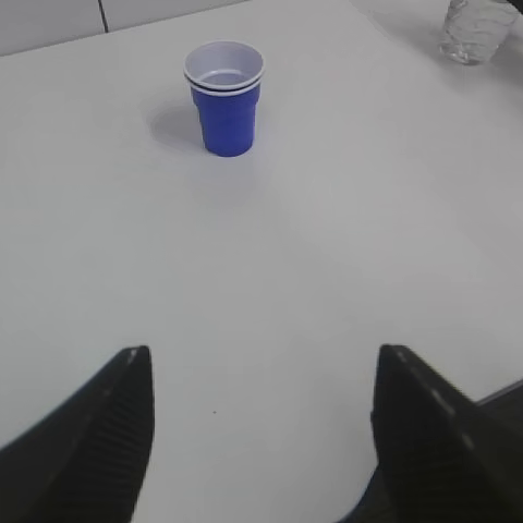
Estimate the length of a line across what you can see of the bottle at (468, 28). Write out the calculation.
Physical size ~ 6.9 cm
Opposite edges: (444, 25), (506, 35)
Size in the image = sqrt((506 - 444)**2 + (35 - 25)**2) = 63 px
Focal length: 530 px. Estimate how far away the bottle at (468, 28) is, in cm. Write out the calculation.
Depth = focal length * physical size / size in the image = 530 * 6.9 / 63 = 58.0 cm
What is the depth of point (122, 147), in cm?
53.8
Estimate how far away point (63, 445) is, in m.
0.079
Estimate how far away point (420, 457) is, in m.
0.092
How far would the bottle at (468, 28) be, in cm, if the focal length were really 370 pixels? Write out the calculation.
Depth = focal length * physical size / size in the image = 370 * 6.9 / 63 = 40.5 cm
